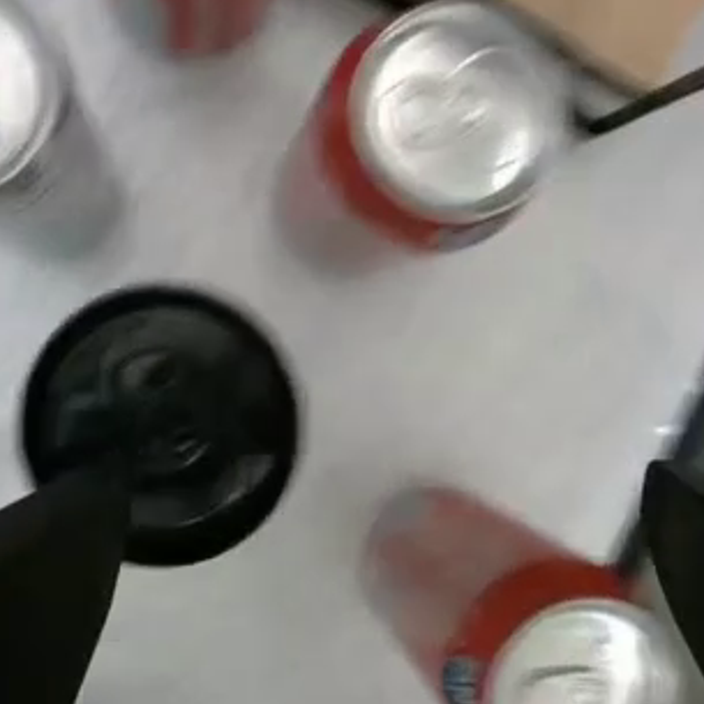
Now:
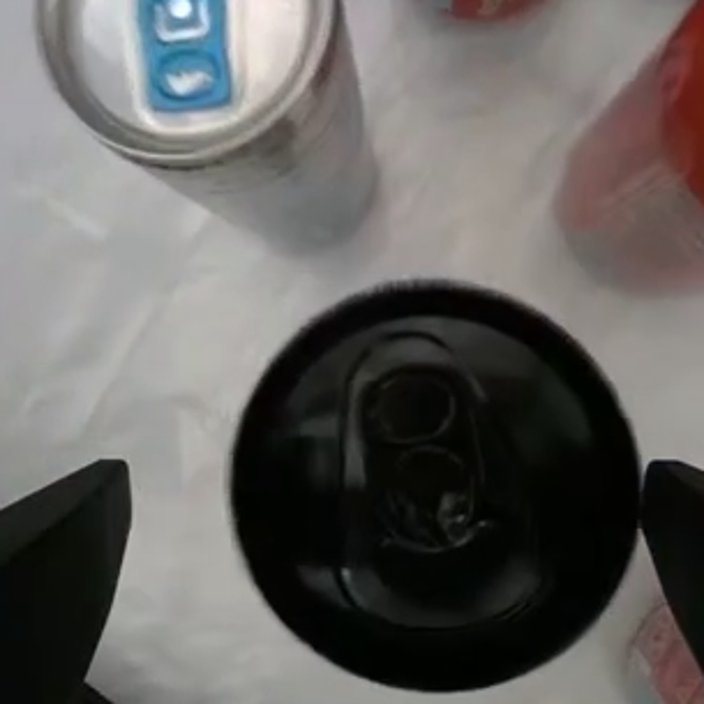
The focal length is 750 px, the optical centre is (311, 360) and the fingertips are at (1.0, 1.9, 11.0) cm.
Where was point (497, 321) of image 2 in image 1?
[202, 307]
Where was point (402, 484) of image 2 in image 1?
[147, 427]
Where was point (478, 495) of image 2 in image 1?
[203, 427]
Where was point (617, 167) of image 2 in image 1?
[303, 180]
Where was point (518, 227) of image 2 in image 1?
[244, 224]
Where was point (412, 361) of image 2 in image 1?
[144, 345]
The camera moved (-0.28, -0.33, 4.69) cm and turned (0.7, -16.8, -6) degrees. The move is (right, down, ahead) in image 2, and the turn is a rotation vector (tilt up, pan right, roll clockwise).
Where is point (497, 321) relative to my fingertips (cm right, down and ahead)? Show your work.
Match in image 1: (202, 307)
Lens distortion: small
Corrected for the turn = (202, 307) rotated by (-0.7, 16.8, 6) degrees = (429, 317)
Disparity in x = 429 - 497 = -68 px
Pixels from centre = 429 - 311 = 118 px
Depth = (focal length * move right - pixels from centre * move ahead) / disparity = (750 * (-0.28) - 118 * 4.69) / (-68) = (-210 - 553.42) / (-68) = -763.42 / (-68) = 11.2 cm
Right of the camera = (x - centre x) * depth / focal length = (497 - 311) * 11.2 / 750 = 2.8 cm
Down from the camera = (y - centre y) * depth / focal length = (321 - 360) * 11.2 / 750 = -0.6 cm
From the fingertips = (right, down, depth) - fingertips = (2.8, -0.6, 11.2) - (1.0, 1.9, 11.0) = (1.8, -2.5, 0.2) cm
Would closing now pinch that exact spot? no
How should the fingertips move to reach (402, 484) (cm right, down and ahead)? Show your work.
Match in image 1: (147, 427)
Lens distortion: small
Corrected for the turn = (147, 427) rotated by (-0.7, 16.8, 6) degrees = (363, 429)
Disparity in y = 429 - 484 = -55 px
Pixels from centre = 429 - 360 = 69 px
Depth = (focal length * move down - pixels from centre * move ahead) / disparity = (750 * (-0.33) - 69 * 4.69) / (-55) = (-247.5 - 323.61) / (-55) = -571.11 / (-55) = 10.4 cm
Right of the camera = (x - centre x) * depth / focal length = (402 - 311) * 10.4 / 750 = 1.3 cm
Down from the camera = (y - centre y) * depth / focal length = (484 - 360) * 10.4 / 750 = 1.7 cm
From the fingertips = (right, down, depth) - fingertips = (1.3, 1.7, 10.4) - (1.0, 1.9, 11.0) = (0.3, -0.2, -0.6) cm
Would closing now pinch that exact spot? yes
